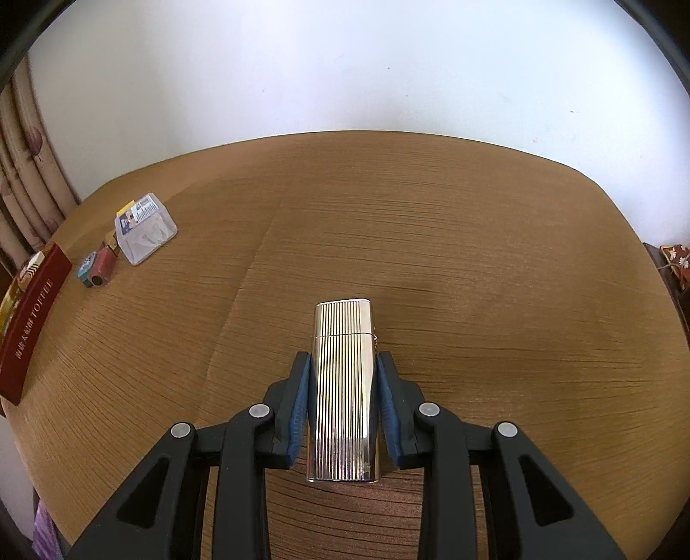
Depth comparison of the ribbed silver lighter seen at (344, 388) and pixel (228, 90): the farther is pixel (228, 90).
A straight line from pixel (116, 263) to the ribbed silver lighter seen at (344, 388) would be 31 centimetres long.
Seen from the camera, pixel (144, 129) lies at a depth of 40 centimetres.
